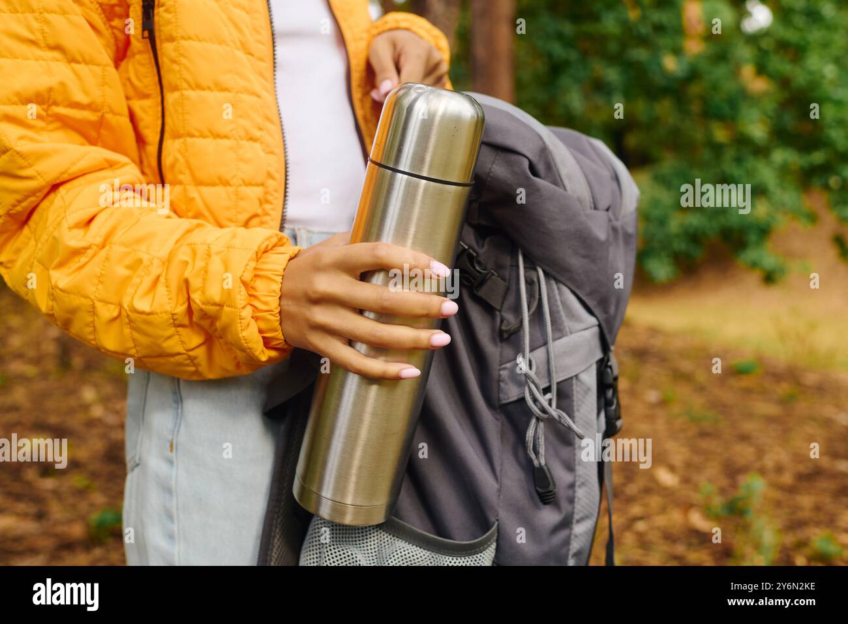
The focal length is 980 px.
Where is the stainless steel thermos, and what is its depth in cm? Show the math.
Pixel: (415, 222)
Edge pixels: (341, 521), (439, 90)
Size in pixels = sqrt((439 - 341)^2 + (521 - 90)^2) = 442 px
Actual size: about 29.8 cm
Distance = focal length * actual size / size in pixels = 980 * 29.8 / 442 = 66.1 cm
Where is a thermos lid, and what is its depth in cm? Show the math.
Pixel: (429, 132)
Edge pixels: (380, 122), (479, 143)
Size in pixels = sqrt((479 - 380)^2 + (143 - 122)^2) = 101 px
Actual size: about 6.7 cm
Distance = focal length * actual size / size in pixels = 980 * 6.7 / 101 = 65.0 cm
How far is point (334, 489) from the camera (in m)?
0.688
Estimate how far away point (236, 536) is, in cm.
75.2
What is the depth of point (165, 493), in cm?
75.1
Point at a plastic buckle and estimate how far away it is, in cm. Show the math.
Pixel: (611, 397)
Edge pixels: (610, 354), (612, 435)
Size in pixels = sqrt((612 - 610)^2 + (435 - 354)^2) = 81 px
Actual size: about 6.8 cm
Distance = focal length * actual size / size in pixels = 980 * 6.8 / 81 = 82.3 cm
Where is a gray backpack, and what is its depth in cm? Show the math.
Pixel: (503, 372)
Edge pixels: (426, 562), (599, 141)
Size in pixels = sqrt((599 - 426)^2 + (562 - 141)^2) = 455 px
Actual size: about 34.7 cm
Distance = focal length * actual size / size in pixels = 980 * 34.7 / 455 = 74.7 cm
